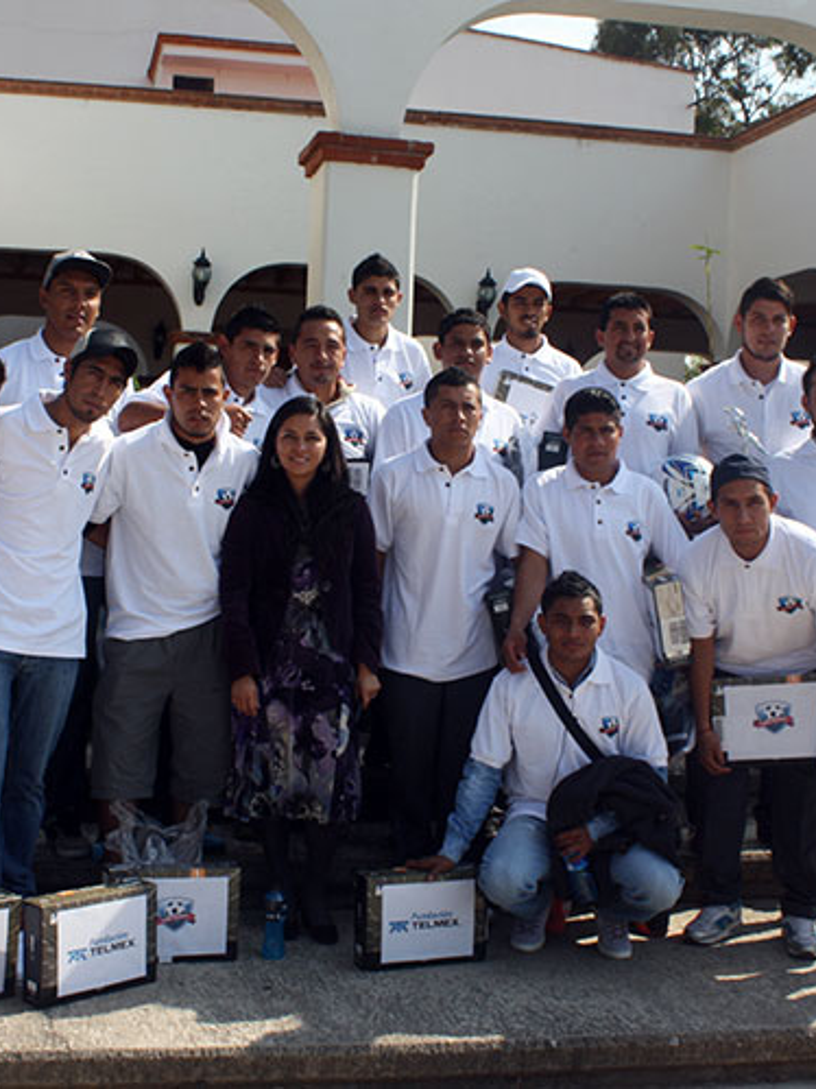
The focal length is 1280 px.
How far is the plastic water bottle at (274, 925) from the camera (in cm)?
389.1
